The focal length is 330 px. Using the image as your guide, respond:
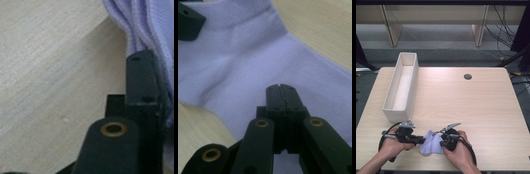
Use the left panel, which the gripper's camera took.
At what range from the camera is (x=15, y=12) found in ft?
0.452

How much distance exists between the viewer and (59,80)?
0.133 m

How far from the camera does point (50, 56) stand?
5.31 inches

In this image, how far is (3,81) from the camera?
0.422 ft

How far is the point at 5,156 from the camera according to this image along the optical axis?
0.398 feet

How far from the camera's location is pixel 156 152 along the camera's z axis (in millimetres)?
80

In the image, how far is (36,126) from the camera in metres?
0.126

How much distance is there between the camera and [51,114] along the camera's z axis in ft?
0.420

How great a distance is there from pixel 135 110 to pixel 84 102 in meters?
0.055

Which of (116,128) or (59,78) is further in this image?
(59,78)

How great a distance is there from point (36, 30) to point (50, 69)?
1.8cm

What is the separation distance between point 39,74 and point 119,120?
0.066 m

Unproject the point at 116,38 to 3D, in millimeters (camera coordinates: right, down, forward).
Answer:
(13, -21, 142)

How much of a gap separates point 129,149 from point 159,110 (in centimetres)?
1.7

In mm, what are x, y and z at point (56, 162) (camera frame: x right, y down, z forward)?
(-10, 27, 123)

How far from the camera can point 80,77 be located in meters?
0.134

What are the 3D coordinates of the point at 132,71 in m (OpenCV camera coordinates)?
(0.013, -0.004, 0.092)

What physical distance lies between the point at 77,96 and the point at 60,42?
0.079ft

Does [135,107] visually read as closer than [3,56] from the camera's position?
Yes

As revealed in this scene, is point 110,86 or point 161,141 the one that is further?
point 110,86

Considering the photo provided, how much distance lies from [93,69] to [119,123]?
0.217 ft
